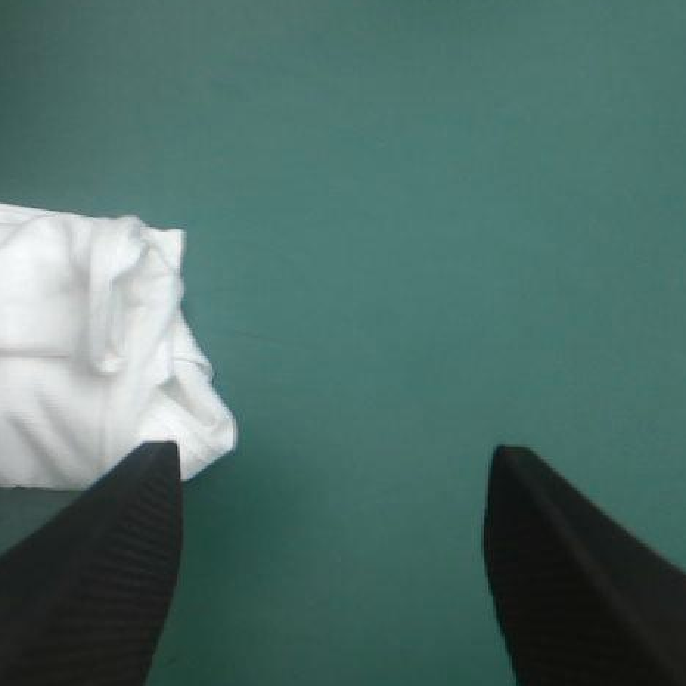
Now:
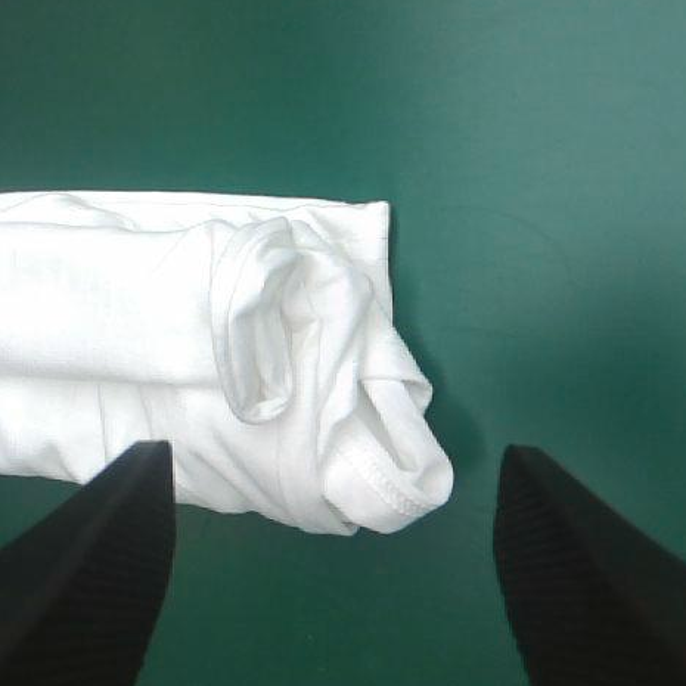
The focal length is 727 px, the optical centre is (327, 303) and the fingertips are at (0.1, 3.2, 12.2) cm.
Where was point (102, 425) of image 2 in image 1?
out of view
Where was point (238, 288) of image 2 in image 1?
[115, 257]
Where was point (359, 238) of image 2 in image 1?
[167, 251]
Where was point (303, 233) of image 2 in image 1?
[139, 235]
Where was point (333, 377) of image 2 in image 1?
[154, 350]
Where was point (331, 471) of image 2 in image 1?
[143, 429]
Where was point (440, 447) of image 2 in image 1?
[227, 410]
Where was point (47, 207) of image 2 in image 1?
out of view
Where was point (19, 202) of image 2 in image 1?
out of view
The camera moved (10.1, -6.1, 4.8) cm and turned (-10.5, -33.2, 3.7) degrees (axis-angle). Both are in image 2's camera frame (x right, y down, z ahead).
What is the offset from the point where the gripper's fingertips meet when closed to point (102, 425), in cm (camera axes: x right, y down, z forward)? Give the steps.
Match in image 1: out of view, so can't triangulate
Estimated depth ≈ 28.9 cm
Right of the camera = (x - centre x) · depth / focal length = (102 - 327) · 28.9 / 727 = -8.9 cm
Down from the camera = (y - centre y) · depth / focal length = (425 - 303) · 28.9 / 727 = 4.8 cm
Offset = (right, down, depth) - fingertips = (-8.9, 4.8, 28.9) - (0.1, 3.2, 12.2) = (-9.0, 1.6, 16.7) cm
Would closing now pinch that exact spot? no
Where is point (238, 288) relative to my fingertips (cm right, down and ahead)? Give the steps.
Match in image 1: (115, 257)
Lens distortion: small
Without the rotation = (115, 257) rotated by (10.5, 33.2, -3.7) degrees = (542, 116)
Shift in x = 542 - 238 = 304 px
Pixels from centre = 542 - 327 = 215 px
Depth = (focal length · move right - pixels from centre · move ahead) / shift = (727 · 10.1 - 215 · 4.8) / 304 = (7342.7 - 1032) / 304 = 6310.7 / 304 = 20.8 cm
Right of the camera = (x - centre x) · depth / focal length = (238 - 327) · 20.8 / 727 = -2.5 cm
Down from the camera = (y - centre y) · depth / focal length = (288 - 303) · 20.8 / 727 = -0.4 cm
Offset = (right, down, depth) - fingertips = (-2.5, -0.4, 20.8) - (0.1, 3.2, 12.2) = (-2.6, -3.6, 8.6) cm
Would closing now pinch that exact spot? no
